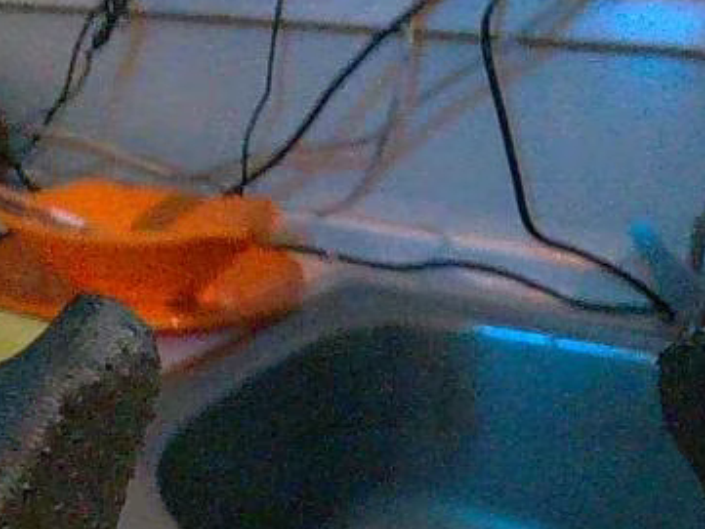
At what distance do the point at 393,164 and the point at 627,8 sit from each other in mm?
212

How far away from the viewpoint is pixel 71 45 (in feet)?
2.482

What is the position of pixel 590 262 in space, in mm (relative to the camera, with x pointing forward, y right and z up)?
(593, 180, 1)

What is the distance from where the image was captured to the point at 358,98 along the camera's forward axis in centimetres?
64.1

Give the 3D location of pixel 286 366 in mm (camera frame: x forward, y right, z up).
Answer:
(465, -40, -60)

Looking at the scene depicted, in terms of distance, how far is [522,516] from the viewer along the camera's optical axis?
0.549 metres

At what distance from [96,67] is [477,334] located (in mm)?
452

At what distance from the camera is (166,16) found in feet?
2.301

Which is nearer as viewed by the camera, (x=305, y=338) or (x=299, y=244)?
(x=305, y=338)

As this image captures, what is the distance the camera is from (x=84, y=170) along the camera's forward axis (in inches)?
30.20

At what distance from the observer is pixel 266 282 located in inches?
21.10

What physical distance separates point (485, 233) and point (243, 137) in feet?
0.747

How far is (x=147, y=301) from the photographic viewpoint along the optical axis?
49.8 centimetres

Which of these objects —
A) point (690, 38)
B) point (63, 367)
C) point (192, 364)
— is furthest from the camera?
point (690, 38)

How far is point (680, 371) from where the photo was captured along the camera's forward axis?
96mm

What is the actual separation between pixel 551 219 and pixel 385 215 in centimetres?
13.9

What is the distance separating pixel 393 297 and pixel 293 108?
0.628 feet

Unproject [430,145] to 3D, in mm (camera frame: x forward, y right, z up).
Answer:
(630, 62, 95)

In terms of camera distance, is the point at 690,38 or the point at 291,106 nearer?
the point at 690,38

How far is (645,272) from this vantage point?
1.894ft

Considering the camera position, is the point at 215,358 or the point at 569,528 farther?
the point at 569,528

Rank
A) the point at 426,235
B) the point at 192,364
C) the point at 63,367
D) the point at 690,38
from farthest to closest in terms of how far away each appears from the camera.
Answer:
the point at 426,235
the point at 690,38
the point at 192,364
the point at 63,367

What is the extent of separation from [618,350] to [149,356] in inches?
18.76
